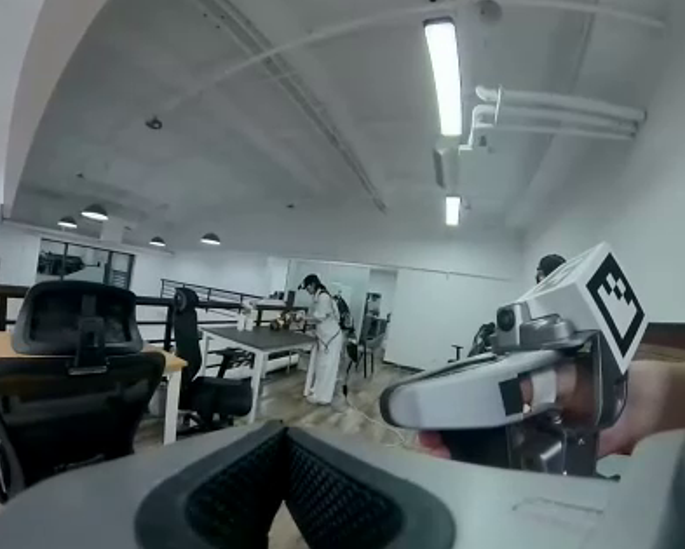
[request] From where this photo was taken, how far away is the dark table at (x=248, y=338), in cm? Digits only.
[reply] 237.7
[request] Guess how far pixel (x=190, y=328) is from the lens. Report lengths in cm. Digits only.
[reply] 168.3
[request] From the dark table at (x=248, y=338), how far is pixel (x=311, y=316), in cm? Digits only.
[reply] 86.6
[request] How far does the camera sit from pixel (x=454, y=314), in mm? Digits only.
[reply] 5458
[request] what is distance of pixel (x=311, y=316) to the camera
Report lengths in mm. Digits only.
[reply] 3040
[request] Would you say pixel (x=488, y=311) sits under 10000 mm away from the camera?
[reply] yes
